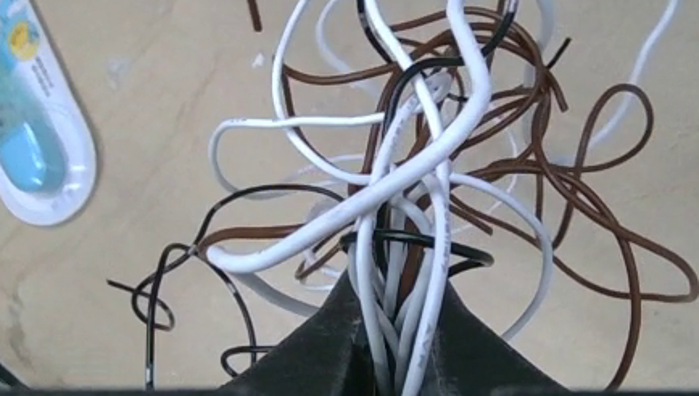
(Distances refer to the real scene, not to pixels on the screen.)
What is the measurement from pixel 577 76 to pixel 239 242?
184 mm

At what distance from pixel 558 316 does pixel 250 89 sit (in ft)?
0.614

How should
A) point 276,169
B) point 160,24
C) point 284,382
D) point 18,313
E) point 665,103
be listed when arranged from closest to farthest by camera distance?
1. point 284,382
2. point 665,103
3. point 276,169
4. point 160,24
5. point 18,313

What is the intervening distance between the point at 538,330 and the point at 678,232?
7.5 centimetres

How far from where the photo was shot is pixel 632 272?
29.5 centimetres

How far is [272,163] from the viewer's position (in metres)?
0.356

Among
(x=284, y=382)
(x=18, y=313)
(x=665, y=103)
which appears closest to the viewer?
(x=284, y=382)

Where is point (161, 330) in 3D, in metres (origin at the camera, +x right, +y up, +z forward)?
(-0.098, -0.070, 0.377)

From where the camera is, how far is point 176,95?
37.5 centimetres

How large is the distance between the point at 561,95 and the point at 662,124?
45mm

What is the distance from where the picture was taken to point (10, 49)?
408 mm

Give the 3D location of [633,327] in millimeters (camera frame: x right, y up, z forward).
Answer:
(123, -56, 295)

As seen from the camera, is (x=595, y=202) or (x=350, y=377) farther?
(x=595, y=202)

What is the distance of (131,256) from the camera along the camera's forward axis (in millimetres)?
384

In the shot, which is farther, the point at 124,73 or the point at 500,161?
the point at 124,73

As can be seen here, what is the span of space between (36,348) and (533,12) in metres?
0.323

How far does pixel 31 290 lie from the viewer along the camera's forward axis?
0.407 m

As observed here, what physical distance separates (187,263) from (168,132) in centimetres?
6.9

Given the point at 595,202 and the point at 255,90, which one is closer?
the point at 595,202

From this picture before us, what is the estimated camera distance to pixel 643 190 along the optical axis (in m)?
0.296

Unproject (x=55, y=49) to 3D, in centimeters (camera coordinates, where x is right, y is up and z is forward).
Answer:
(-16.3, 8.3, 40.1)

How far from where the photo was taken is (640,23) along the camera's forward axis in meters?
0.296

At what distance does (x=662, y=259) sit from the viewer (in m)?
0.293
